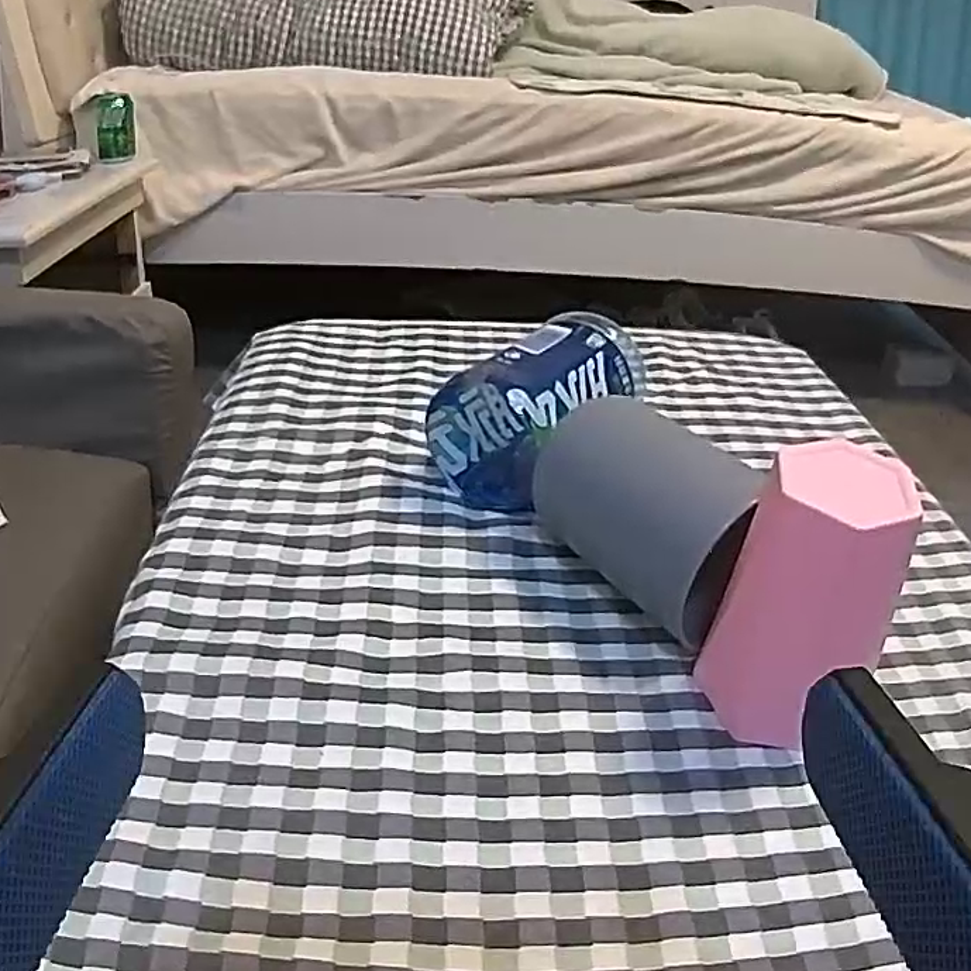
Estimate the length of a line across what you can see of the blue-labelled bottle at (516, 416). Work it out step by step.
Actual size ≈ 12.1 cm
Endpoints: (448, 488), (608, 321)
Apparent size = √((608 - 448)² + (488 - 321)²) = 231 px
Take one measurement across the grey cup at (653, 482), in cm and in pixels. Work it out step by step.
Actual size ≈ 6.6 cm
Endpoints: (599, 576), (685, 427)
Apparent size = √((685 - 599)² + (576 - 427)²) = 172 px
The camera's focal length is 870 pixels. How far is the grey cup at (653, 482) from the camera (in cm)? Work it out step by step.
Depth = focal length · actual size / apparent size = 870 · 6.6 / 172 = 33.4 cm
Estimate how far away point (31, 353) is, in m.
0.812
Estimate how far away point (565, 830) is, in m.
0.249
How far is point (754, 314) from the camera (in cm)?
178.9
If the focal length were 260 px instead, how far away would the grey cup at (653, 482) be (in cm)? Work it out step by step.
Depth = focal length · actual size / apparent size = 260 · 6.6 / 172 = 10.0 cm
